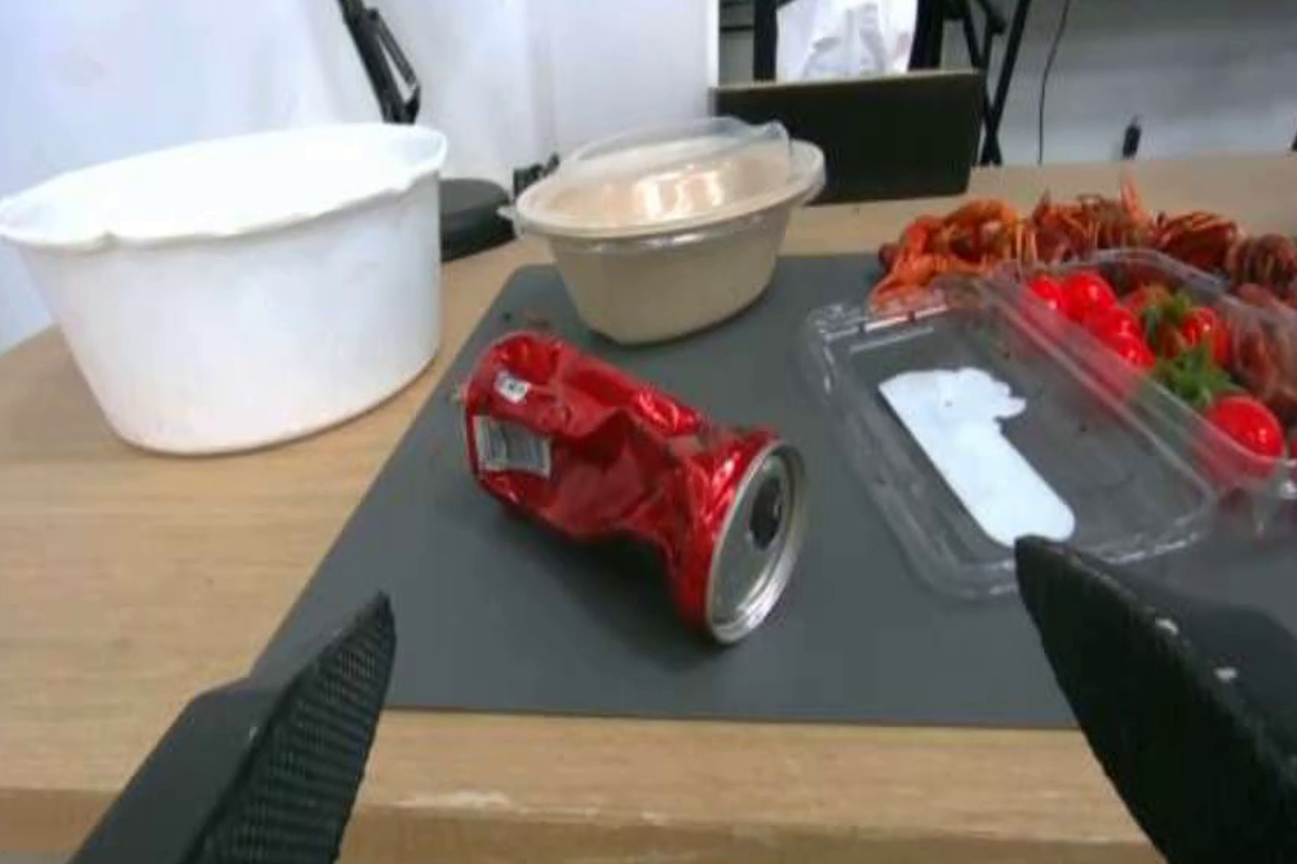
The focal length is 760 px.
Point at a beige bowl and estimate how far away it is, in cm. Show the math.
Location: (635, 191)
Endpoints: (570, 290), (790, 141)
Size in the image = √((790 - 570)² + (290 - 141)²) = 266 px
Actual size ≈ 15.8 cm
Depth = focal length · actual size / size in the image = 760 · 15.8 / 266 = 45.1 cm
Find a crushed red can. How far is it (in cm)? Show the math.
Location: (584, 445)
Endpoints: (477, 363), (792, 568)
Size in the image = √((792 - 477)² + (568 - 363)²) = 376 px
Actual size ≈ 13.3 cm
Depth = focal length · actual size / size in the image = 760 · 13.3 / 376 = 26.9 cm
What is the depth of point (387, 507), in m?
0.325
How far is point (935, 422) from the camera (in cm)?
33.6
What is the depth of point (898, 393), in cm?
36.0
